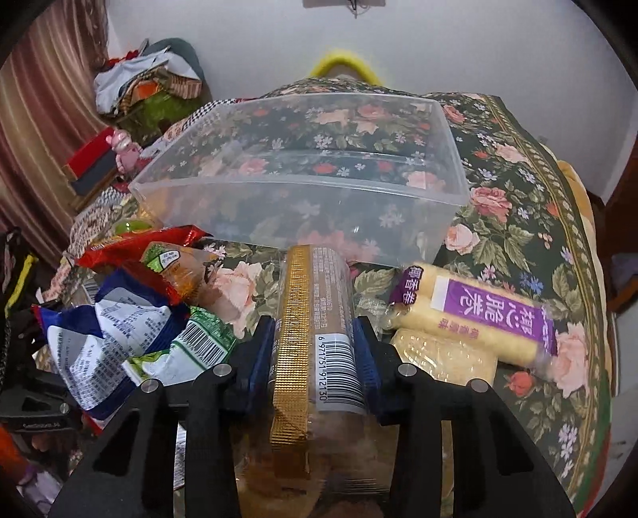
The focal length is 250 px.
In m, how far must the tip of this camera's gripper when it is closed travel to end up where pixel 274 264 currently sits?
0.067

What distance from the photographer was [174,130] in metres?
0.847

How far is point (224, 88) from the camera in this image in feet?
4.059

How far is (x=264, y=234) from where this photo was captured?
7.02 inches

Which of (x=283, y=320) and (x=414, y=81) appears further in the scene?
(x=414, y=81)

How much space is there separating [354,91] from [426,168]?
0.391m

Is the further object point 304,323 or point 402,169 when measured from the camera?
point 402,169

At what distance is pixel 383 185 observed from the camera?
0.114m

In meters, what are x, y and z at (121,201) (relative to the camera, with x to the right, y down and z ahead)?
(-0.588, -0.198, 0.578)

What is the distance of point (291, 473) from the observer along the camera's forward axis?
6.0 centimetres

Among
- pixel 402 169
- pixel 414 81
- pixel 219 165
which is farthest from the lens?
pixel 414 81

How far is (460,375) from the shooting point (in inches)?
3.45

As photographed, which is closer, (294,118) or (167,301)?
(167,301)

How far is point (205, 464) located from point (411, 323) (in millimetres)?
112

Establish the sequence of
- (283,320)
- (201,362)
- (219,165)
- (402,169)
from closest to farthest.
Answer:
(201,362)
(283,320)
(402,169)
(219,165)

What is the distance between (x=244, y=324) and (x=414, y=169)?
0.217 metres

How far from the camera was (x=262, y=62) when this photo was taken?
105.9 centimetres

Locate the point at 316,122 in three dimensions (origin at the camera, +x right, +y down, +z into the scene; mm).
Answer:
(5, -155, 236)

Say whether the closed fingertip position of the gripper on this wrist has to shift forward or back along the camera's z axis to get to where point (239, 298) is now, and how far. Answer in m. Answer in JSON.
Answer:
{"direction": "forward", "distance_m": 0.035}

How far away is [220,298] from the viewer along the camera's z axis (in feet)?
0.550

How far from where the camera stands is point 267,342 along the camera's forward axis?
0.094m

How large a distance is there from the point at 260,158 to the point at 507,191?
0.942 ft

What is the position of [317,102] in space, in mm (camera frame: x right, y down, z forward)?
(6, -168, 216)

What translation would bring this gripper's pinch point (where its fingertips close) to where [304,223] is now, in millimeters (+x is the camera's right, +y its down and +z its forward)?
(-5, -63, 25)

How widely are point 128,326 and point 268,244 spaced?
0.123 m

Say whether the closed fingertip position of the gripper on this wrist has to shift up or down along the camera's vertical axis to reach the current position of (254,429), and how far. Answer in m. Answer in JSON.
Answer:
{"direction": "down", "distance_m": 0.021}

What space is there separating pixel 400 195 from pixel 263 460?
0.126m
